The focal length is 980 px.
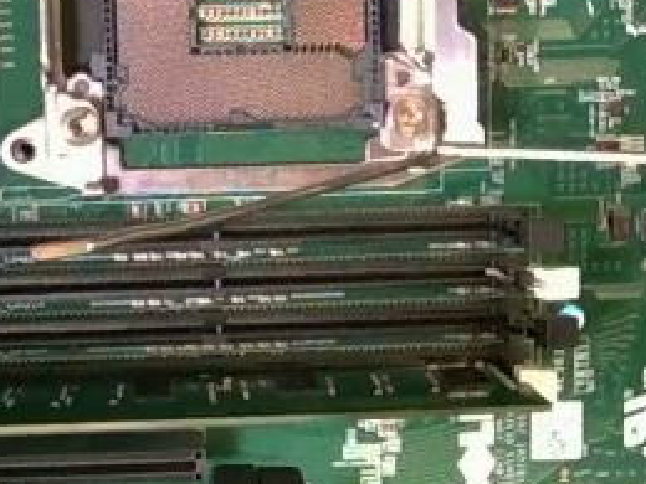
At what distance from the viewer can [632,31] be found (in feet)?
0.719

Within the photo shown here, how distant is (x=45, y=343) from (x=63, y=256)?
1.9 centimetres

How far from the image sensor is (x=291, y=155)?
21.1 centimetres

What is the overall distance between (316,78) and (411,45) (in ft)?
0.068

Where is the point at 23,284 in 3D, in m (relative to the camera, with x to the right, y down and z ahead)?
(-0.064, 0.009, 0.204)

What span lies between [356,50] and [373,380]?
69mm

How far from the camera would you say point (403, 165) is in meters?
0.210

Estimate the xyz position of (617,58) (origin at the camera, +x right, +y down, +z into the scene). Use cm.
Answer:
(6.3, -4.0, 22.0)

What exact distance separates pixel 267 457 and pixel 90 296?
0.176 feet

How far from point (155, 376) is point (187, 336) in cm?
1.1

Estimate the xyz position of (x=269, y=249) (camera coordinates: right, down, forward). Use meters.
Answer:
(-0.012, 0.001, 0.214)

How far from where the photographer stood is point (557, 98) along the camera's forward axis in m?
0.219

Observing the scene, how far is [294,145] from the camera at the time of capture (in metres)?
0.211

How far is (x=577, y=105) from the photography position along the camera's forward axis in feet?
0.723

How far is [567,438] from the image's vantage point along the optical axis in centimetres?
23.3

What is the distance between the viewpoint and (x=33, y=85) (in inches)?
7.91

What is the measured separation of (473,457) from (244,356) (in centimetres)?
5.6

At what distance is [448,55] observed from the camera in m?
0.203
